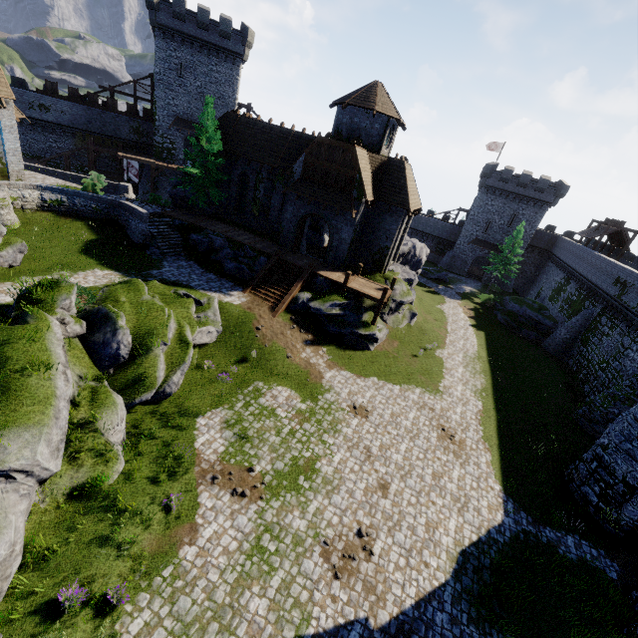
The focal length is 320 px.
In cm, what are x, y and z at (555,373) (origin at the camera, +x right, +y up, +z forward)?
(2221, -510, 2992)

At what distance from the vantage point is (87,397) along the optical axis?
12.7 metres

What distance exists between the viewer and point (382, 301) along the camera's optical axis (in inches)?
914

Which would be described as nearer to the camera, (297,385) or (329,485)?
(329,485)

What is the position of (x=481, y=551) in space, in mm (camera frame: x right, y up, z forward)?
(6706, -9577, 13125)

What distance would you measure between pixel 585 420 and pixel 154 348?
94.4 ft

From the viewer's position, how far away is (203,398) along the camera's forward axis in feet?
53.3

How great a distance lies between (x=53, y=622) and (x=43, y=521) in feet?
9.04

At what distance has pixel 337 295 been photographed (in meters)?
23.7

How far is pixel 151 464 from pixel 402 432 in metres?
12.4

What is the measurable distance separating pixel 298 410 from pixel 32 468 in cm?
1073

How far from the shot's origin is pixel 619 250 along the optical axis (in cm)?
3988

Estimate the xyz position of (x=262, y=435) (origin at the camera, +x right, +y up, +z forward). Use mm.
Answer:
(-2675, -5515, 15148)

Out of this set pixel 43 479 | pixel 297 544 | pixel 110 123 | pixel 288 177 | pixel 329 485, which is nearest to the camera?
pixel 43 479

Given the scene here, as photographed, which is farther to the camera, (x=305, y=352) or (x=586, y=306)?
(x=586, y=306)

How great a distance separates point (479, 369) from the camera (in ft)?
87.1

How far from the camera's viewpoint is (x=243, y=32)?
3878cm

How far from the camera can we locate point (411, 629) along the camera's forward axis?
33.4ft

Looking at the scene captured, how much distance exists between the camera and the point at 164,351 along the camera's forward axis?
1600 centimetres

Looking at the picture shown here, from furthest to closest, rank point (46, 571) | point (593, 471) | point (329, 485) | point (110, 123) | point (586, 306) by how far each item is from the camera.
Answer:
point (110, 123) > point (586, 306) > point (593, 471) > point (329, 485) > point (46, 571)

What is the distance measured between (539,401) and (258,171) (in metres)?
30.5

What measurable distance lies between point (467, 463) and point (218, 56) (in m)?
50.3

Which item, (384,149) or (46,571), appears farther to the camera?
(384,149)
